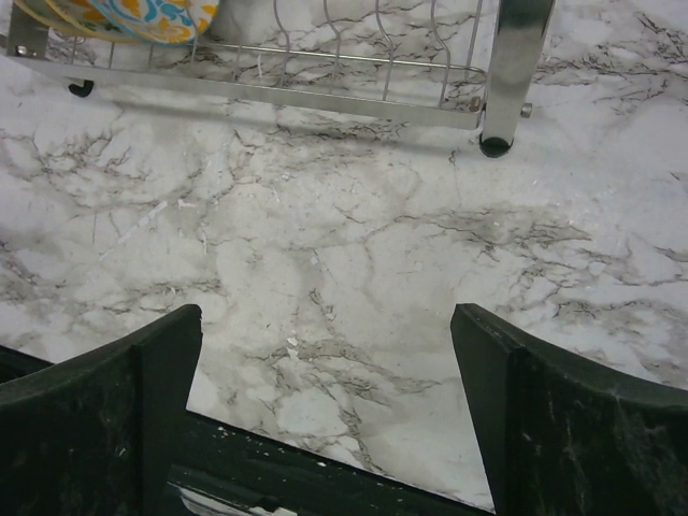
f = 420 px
Depth-wise, along the approach, the bowl at (161, 22) lies in front of the fingers by 0.257 meters.
To bring the tool in line with the bowl at (161, 22), nudge it left.
